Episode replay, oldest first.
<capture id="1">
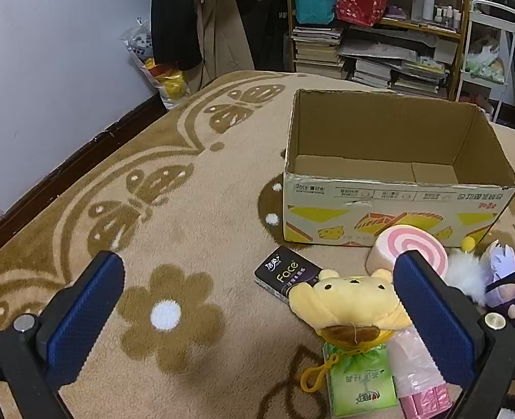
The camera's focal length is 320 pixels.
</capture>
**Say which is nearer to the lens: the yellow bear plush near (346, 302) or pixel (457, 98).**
The yellow bear plush near (346, 302), by the look of it.

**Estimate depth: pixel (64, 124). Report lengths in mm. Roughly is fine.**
About 1063 mm from the camera.

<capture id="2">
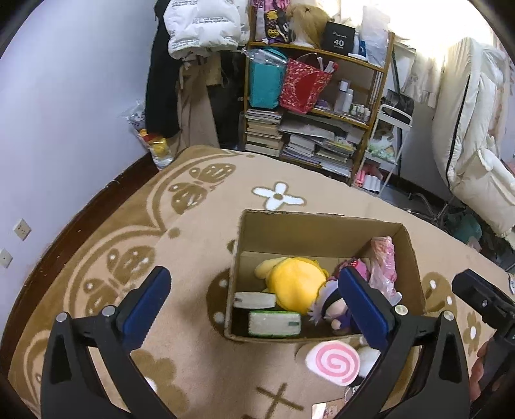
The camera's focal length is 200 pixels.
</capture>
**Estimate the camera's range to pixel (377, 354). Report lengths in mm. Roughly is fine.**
Roughly 182 mm.

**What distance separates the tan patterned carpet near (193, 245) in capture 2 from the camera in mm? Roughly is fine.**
Roughly 333 mm from the viewpoint.

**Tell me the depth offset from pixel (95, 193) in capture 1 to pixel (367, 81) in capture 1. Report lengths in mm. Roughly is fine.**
706 mm more distance.

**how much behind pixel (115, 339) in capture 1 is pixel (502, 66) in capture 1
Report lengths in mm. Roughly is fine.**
574 mm.

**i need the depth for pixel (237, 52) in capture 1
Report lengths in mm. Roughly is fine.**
The depth is 1179 mm.

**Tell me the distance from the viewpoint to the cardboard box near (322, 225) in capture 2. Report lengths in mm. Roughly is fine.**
Its depth is about 253 mm.

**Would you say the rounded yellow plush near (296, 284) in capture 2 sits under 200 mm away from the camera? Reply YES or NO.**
NO

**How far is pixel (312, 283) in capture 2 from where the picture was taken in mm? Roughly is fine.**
Roughly 251 mm.

